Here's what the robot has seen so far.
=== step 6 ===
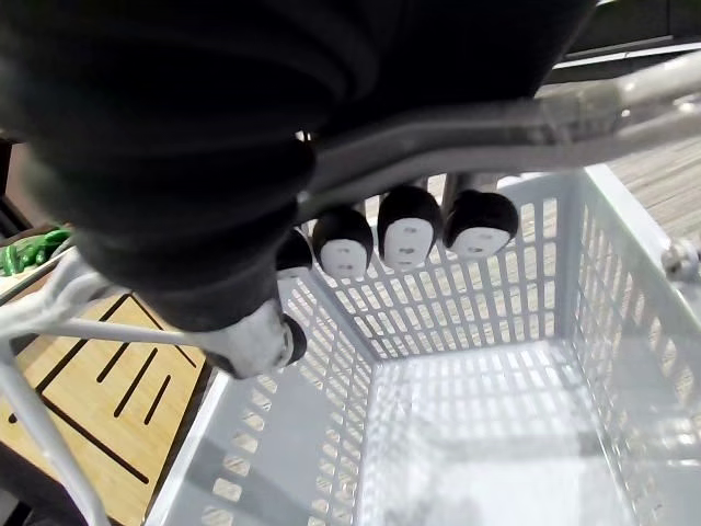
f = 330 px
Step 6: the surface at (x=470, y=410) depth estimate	34 centimetres
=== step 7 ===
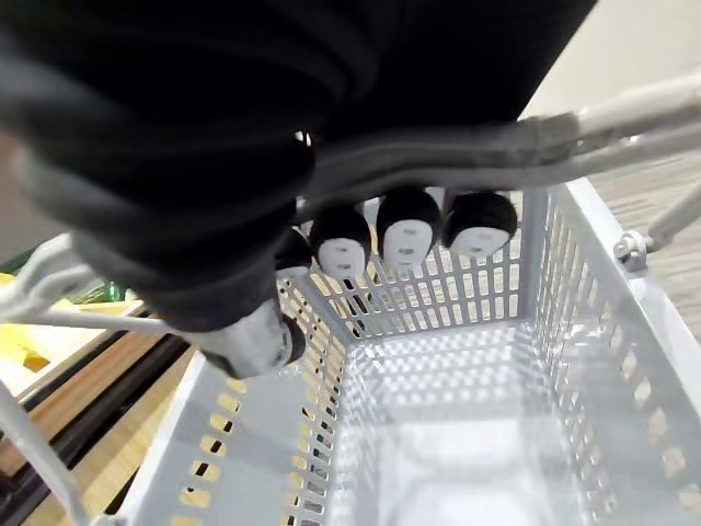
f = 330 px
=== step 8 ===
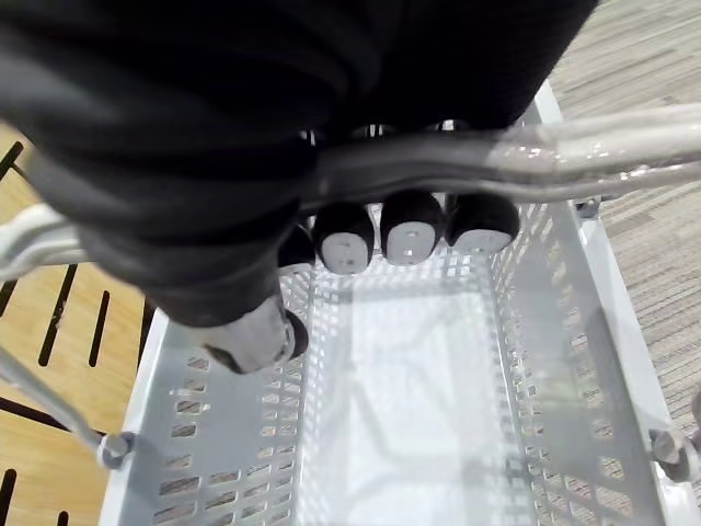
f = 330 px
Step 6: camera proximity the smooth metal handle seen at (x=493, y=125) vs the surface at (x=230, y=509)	the smooth metal handle seen at (x=493, y=125)
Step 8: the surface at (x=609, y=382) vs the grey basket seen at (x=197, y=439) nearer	the surface at (x=609, y=382)
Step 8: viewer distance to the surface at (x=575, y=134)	7 centimetres
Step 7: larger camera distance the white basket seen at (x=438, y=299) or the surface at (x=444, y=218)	the white basket seen at (x=438, y=299)
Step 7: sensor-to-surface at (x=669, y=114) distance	7 centimetres
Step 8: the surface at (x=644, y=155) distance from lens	7 centimetres
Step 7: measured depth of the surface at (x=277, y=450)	27 centimetres
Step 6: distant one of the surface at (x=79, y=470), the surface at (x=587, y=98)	the surface at (x=79, y=470)
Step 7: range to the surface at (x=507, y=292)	34 centimetres
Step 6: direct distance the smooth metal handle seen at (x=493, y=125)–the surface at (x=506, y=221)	3 centimetres
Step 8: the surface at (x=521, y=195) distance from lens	8 centimetres
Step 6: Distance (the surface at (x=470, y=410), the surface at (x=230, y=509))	24 centimetres
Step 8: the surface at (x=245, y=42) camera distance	4 centimetres
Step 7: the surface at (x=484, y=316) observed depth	38 centimetres
